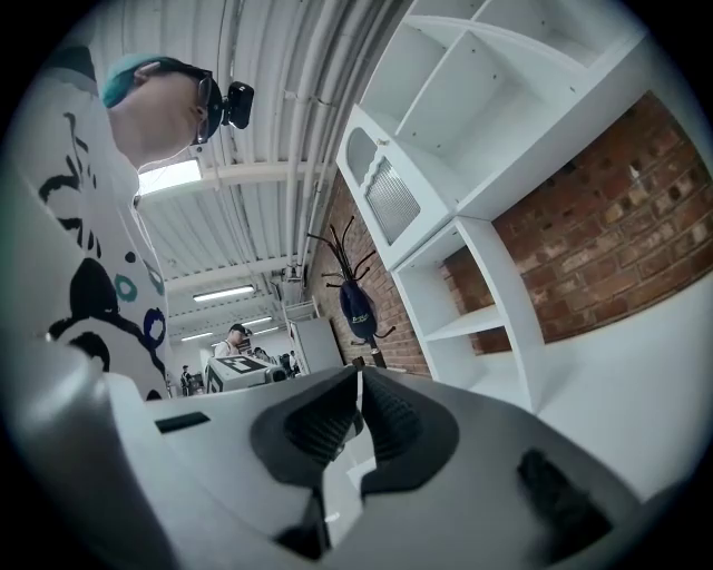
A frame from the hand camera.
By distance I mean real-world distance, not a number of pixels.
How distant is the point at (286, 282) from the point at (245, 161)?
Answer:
Roughly 102.6 inches
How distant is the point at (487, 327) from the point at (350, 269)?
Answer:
Roughly 27.7 inches
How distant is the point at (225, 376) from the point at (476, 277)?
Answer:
Roughly 30.2 inches
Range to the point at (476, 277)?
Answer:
Roughly 23.2 inches
